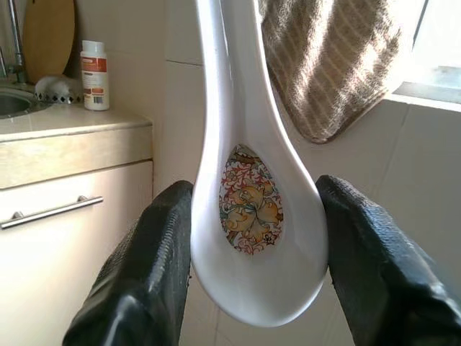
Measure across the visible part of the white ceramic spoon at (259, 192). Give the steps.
Real size ≈ 9.4 cm
Opposite edges: (259, 27), (259, 326)
Size in pixels = 326 − 27 = 299 px
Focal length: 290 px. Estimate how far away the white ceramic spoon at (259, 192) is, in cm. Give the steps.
Distance from the camera = focal length × real size / size in pixels = 290 × 9.4 / 299 = 9.1 cm
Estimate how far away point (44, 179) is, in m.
0.465
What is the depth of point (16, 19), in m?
0.812
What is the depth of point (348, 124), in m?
0.315
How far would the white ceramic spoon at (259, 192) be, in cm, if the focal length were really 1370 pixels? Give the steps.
Distance from the camera = focal length × real size / size in pixels = 1370 × 9.4 / 299 = 43.1 cm
